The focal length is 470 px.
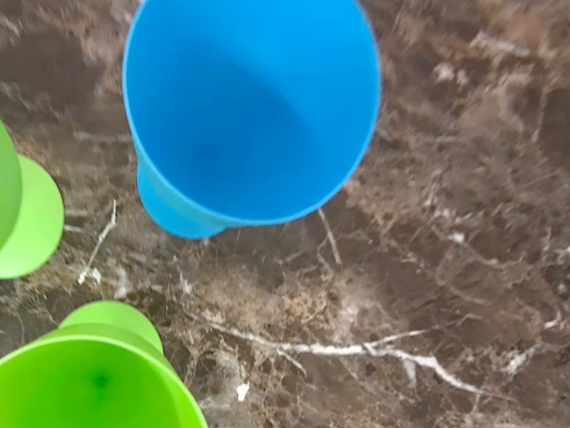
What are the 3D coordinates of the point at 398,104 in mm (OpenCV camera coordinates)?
(75, -70, 362)

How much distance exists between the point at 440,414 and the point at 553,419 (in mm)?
90

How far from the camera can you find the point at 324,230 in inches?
13.21

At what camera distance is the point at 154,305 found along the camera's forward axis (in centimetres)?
29.2

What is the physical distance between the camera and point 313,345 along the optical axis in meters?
0.325

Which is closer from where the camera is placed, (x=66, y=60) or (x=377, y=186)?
(x=66, y=60)

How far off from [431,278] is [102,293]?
231mm

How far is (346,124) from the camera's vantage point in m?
0.174

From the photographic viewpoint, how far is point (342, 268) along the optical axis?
1.107 ft

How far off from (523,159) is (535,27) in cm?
9.2

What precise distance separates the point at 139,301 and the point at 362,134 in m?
0.189

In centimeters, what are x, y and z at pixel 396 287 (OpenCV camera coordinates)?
(7.4, 5.0, 34.9)

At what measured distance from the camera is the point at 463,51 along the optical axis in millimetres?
382

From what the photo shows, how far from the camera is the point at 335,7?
0.166m

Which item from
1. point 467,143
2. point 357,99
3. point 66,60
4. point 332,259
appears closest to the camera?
point 357,99

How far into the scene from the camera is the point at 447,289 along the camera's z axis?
1.187 ft

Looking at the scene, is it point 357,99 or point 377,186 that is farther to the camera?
point 377,186
